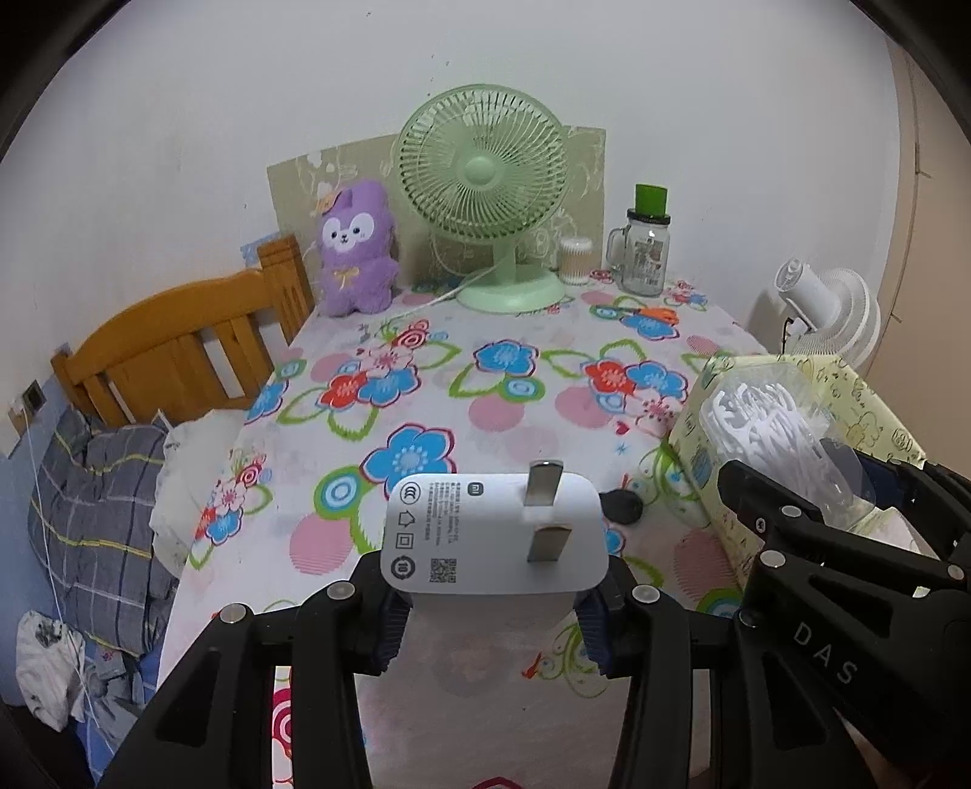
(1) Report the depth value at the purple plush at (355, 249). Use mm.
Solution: 507 mm
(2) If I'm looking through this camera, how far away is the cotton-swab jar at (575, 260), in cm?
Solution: 57.9 cm
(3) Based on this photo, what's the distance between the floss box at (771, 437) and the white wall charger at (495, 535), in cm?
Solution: 13.5 cm
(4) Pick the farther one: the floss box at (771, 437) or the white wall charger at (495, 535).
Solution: the floss box
